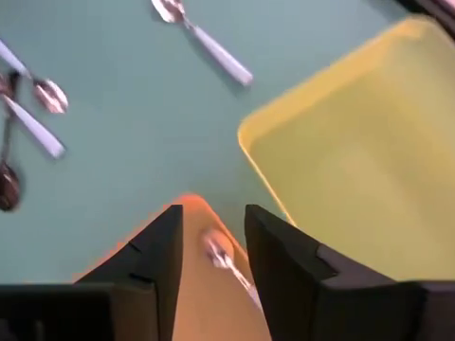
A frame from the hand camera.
The gripper must shift which way to line up with the dark spoon near <5, 188>, left or right?
Left.

Which side of the fingers is the yellow tray near <369, 147> on, and how far over (metres)?
0.163m right.

Distance the end effector must still advance to come level with the dark spoon near <5, 188> (metres)?
0.223m.

